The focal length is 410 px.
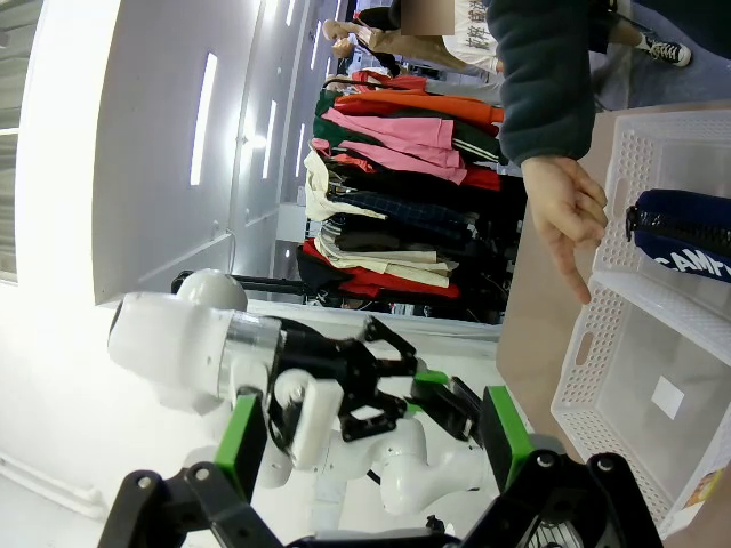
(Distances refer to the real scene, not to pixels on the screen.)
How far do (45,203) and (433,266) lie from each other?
200.8cm

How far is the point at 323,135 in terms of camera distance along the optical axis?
1840 mm

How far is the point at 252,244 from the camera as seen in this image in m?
4.619

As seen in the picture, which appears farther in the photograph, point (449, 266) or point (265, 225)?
point (265, 225)

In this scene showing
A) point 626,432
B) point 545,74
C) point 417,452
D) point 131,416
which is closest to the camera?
point 545,74

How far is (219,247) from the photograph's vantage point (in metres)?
3.646

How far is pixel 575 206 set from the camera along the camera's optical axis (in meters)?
0.343

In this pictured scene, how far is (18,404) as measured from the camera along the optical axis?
6.074 ft

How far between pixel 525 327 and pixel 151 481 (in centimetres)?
85.0

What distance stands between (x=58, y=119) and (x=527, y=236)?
2109 millimetres

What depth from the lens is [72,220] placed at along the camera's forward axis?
5.426 ft

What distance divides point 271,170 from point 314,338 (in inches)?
190.53

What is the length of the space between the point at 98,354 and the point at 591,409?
83.87 inches

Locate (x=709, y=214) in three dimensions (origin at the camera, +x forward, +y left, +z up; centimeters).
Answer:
(29.0, -32.1, 6.2)

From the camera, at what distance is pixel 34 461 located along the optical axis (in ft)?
6.411

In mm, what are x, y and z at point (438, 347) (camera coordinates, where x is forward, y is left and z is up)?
(2022, -353, -333)

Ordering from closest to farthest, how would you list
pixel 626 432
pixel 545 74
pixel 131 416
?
pixel 545 74
pixel 626 432
pixel 131 416

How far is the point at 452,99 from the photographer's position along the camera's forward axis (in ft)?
5.535

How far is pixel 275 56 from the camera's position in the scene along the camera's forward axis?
4.190 m

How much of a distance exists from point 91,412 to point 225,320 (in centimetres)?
215.5

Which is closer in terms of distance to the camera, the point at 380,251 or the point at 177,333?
the point at 177,333

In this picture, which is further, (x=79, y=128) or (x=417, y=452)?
(x=79, y=128)

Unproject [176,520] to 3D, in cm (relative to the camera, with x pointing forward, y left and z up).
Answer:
(8.6, 4.9, -6.1)
